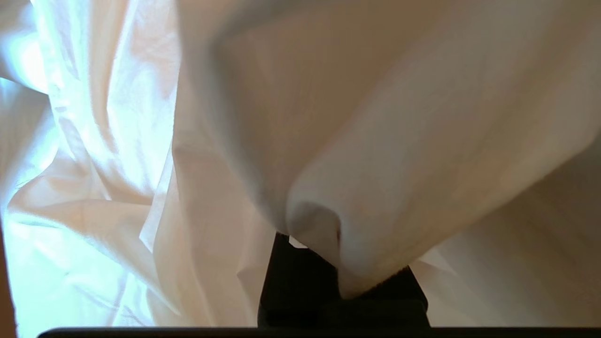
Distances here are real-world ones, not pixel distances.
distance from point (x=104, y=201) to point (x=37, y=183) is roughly 5.9 centimeters
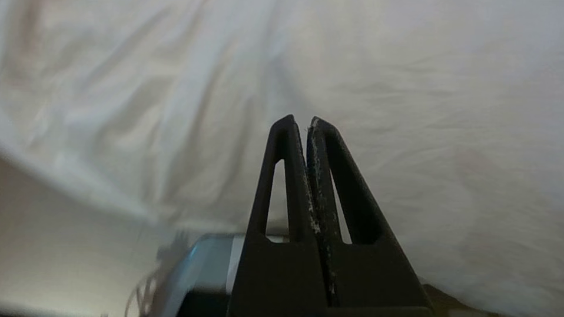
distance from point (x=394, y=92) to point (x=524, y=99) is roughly 8.5 centimeters
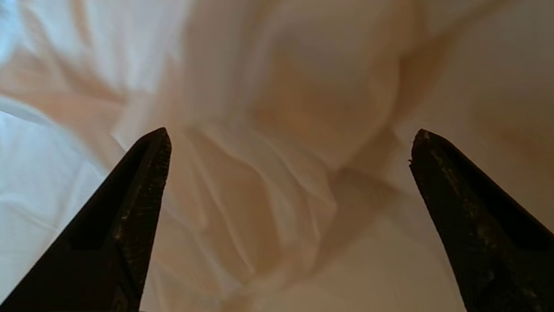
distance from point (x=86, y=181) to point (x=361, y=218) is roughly 29.2 centimeters
